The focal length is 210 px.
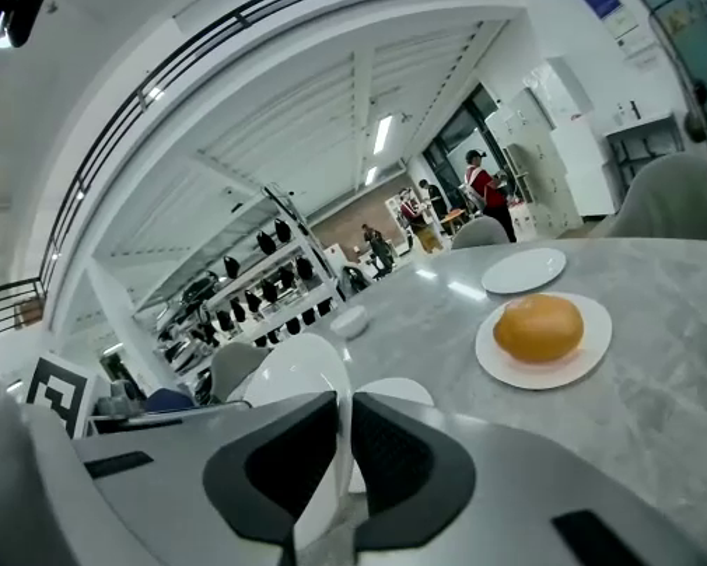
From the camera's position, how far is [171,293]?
6.351ft

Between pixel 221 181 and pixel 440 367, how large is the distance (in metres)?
2.87

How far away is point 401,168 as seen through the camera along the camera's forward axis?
4792mm

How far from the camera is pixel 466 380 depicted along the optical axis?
215 millimetres

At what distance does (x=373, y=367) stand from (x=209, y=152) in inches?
103.15

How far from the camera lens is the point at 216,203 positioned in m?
2.80

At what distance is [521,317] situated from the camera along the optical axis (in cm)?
17.5

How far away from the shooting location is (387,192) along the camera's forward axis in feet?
16.06

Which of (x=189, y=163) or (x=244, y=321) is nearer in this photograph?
(x=189, y=163)

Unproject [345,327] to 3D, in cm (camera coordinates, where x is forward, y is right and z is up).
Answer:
(48.9, -2.0, -10.4)

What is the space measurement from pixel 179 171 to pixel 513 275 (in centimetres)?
280.1

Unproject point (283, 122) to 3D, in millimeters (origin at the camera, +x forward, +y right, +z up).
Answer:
(2093, -807, 1903)

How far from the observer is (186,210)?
2440 mm

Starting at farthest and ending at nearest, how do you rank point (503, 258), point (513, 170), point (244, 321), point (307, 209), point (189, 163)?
point (307, 209)
point (513, 170)
point (244, 321)
point (189, 163)
point (503, 258)

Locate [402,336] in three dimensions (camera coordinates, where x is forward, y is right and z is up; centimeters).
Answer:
(39.4, 9.4, -10.3)

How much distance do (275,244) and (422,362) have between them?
1997mm

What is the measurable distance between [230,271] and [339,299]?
1.32 metres

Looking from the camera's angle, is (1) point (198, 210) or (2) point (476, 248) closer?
(2) point (476, 248)

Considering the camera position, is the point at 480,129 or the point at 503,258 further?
the point at 480,129

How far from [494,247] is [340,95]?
2.81 m

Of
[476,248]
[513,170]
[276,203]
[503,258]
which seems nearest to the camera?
[503,258]

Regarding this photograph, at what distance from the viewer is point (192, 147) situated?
4.424 ft

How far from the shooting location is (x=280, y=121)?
2044mm
